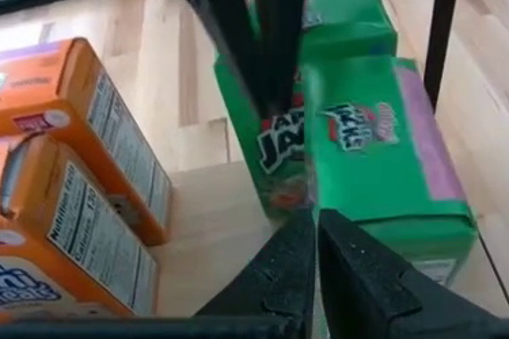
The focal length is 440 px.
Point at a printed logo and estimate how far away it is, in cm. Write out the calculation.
Position in the image: (360, 125)
Edge pixels: (328, 131), (395, 118)
Size in the image = sqrt((395 - 328)^2 + (131 - 118)^2) = 68 px
Physical size: about 2.0 cm
Distance from the camera = focal length * physical size / size in the image = 440 * 2.0 / 68 = 12.9 cm
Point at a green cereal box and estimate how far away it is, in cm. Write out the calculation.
Position in the image: (382, 164)
Edge pixels: (314, 196), (444, 147)
Size in the image = sqrt((444 - 314)^2 + (196 - 147)^2) = 139 px
Physical size: about 4.1 cm
Distance from the camera = focal length * physical size / size in the image = 440 * 4.1 / 139 = 13.0 cm
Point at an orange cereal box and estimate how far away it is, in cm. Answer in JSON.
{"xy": [31, 90], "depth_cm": 17.7}
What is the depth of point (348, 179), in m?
0.121
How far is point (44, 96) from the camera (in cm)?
17.5
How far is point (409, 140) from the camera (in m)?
0.127
